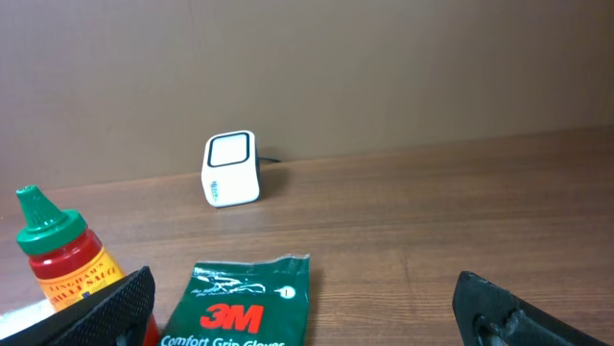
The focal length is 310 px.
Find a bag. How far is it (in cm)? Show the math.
Position in the image: (242, 308)
Endpoints: (180, 300), (308, 300)
Size in pixels = 308 − 180 = 128 px
Real size ≈ 13.2 cm
Distance from the camera = focal length × real size / size in pixels = 310 × 13.2 / 128 = 32.0 cm
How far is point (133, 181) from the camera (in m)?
0.679
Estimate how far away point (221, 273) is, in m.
0.350
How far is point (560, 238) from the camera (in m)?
0.342
